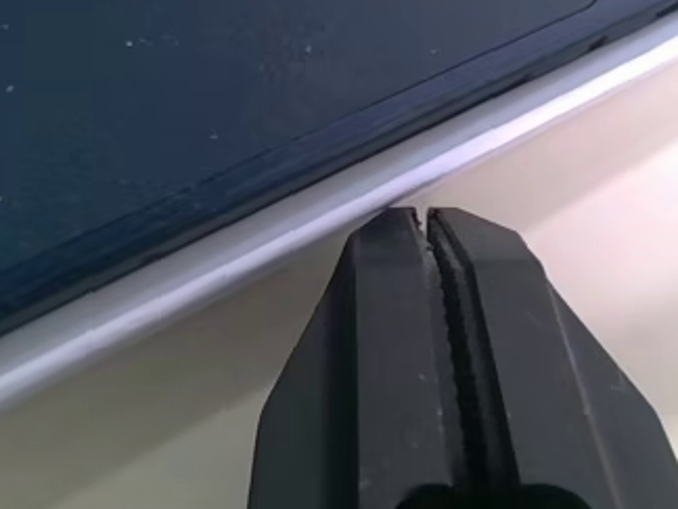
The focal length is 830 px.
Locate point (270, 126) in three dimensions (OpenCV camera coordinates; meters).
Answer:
(-0.007, -0.013, 0.084)

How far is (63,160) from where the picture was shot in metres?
0.08

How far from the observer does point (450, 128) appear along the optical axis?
0.310ft

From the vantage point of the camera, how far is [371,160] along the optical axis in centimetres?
9.1

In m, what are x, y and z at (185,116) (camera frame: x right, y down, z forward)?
(-0.015, -0.014, 0.082)

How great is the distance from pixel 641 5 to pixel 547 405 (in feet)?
0.21

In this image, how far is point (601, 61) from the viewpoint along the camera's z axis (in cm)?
10.4

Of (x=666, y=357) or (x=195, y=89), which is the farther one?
(x=666, y=357)

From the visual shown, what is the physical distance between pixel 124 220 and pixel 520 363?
0.04m

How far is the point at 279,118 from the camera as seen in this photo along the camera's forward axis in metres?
0.08

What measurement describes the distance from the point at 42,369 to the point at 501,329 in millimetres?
43

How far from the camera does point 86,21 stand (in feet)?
0.27

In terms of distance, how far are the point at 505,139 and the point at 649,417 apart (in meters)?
0.04

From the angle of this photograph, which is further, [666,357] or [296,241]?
[666,357]

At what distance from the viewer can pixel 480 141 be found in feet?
0.32

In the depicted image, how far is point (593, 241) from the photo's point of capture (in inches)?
4.66

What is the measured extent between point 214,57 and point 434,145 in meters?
0.03

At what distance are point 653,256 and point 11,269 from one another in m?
0.09

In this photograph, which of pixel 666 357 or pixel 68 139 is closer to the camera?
pixel 68 139

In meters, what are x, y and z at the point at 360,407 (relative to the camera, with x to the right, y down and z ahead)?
(0.002, 0.011, 0.062)

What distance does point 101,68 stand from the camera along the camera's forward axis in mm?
81
